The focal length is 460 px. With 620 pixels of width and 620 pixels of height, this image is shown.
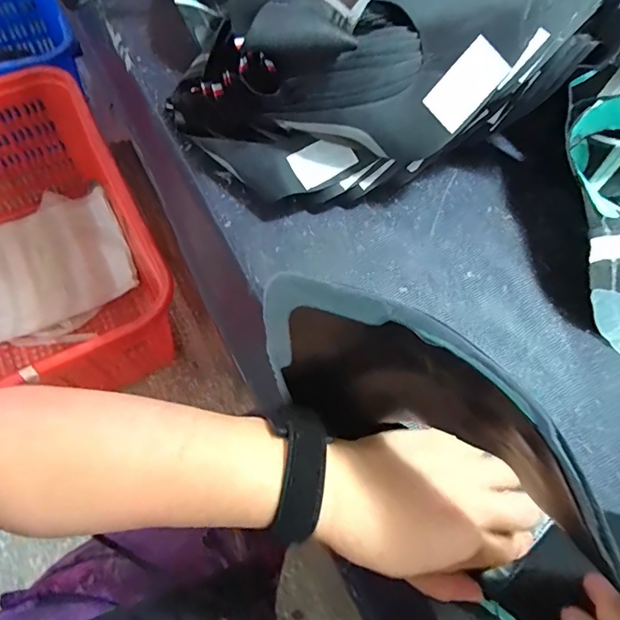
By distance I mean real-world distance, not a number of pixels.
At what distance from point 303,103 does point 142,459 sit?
251mm

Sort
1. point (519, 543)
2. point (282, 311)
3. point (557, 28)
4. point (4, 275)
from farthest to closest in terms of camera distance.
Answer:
point (4, 275)
point (557, 28)
point (519, 543)
point (282, 311)

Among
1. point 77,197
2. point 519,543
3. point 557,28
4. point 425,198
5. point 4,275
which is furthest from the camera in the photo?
point 77,197

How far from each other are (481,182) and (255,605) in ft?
1.35

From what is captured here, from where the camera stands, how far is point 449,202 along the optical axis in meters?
0.38

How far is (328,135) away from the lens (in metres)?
0.33

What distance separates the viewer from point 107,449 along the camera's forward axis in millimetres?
213

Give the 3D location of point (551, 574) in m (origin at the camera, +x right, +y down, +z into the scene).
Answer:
(0.129, 0.142, 0.270)

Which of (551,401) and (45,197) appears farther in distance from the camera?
(45,197)

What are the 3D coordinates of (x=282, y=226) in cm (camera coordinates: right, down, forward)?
(-2.3, -6.6, 35.7)

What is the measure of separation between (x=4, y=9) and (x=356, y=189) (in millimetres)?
1527

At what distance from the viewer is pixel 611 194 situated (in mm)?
378

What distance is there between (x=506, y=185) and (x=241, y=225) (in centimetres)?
22.7

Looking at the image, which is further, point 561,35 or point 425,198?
point 425,198

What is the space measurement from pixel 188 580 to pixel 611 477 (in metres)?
0.32

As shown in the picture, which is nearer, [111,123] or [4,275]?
[4,275]

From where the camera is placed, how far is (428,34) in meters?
0.31

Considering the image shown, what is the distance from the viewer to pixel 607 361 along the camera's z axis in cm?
34.1

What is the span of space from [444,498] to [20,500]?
0.20 m

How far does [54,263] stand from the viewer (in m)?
1.12

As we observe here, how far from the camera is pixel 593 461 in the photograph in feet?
1.02

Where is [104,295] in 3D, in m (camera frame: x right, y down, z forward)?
(-0.491, -0.036, 1.069)

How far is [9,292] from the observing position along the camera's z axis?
1089 millimetres
